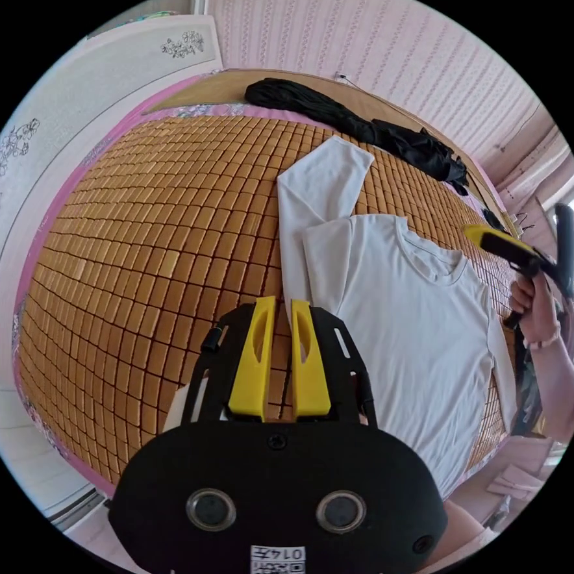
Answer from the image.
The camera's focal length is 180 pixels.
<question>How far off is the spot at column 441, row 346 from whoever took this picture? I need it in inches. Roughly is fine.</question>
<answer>11 in from the camera.</answer>
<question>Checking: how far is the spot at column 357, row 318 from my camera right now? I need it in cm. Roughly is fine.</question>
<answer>It's 27 cm away.</answer>
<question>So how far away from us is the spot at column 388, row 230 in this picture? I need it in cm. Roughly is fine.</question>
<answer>Estimated at 33 cm.</answer>
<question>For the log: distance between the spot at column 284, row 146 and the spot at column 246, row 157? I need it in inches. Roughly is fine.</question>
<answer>Roughly 4 in in a straight line.</answer>
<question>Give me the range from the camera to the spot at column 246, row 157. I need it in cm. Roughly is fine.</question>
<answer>35 cm from the camera.</answer>
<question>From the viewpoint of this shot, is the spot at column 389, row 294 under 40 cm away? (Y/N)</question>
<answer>Y</answer>
